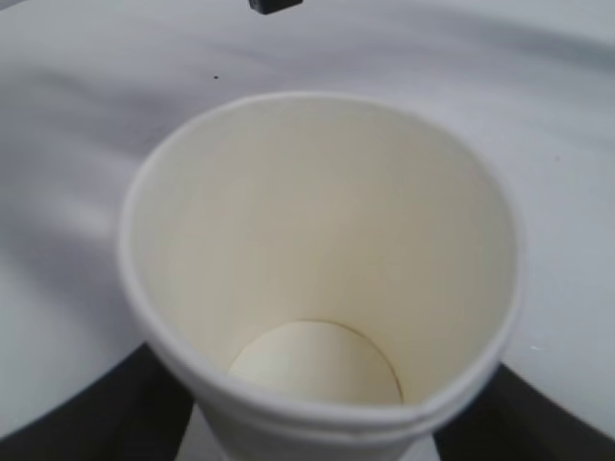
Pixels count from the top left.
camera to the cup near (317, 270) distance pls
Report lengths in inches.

5.7 in.

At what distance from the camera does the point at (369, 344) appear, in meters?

0.155 m.

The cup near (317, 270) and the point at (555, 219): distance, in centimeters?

14.7 cm.

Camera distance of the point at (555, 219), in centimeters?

23.1 cm.

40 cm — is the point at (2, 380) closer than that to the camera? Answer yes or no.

Yes.

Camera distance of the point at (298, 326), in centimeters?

15.9 cm.

